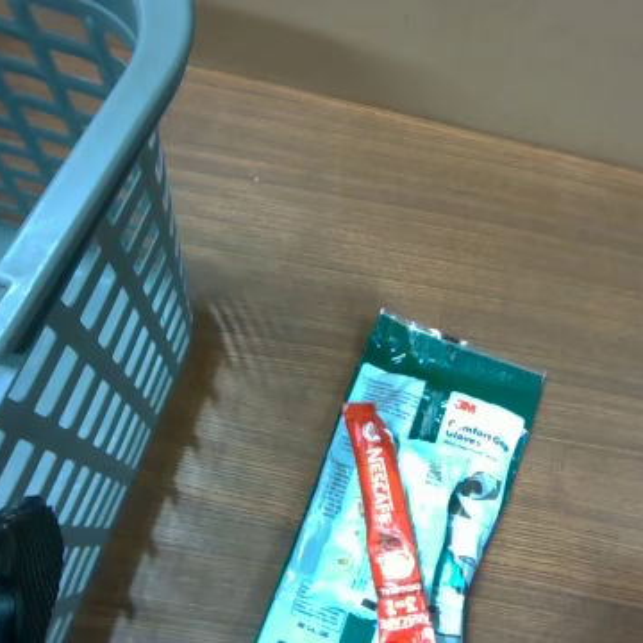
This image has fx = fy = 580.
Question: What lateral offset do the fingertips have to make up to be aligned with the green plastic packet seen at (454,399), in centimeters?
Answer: right: 4.6 cm

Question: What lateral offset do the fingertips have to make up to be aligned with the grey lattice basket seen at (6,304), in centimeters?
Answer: left: 10.0 cm

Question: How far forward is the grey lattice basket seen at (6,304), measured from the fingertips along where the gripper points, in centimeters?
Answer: 6.6 cm

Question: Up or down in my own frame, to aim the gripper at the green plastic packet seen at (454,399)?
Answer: down

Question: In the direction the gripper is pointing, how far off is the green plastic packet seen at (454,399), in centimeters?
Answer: 29.3 cm

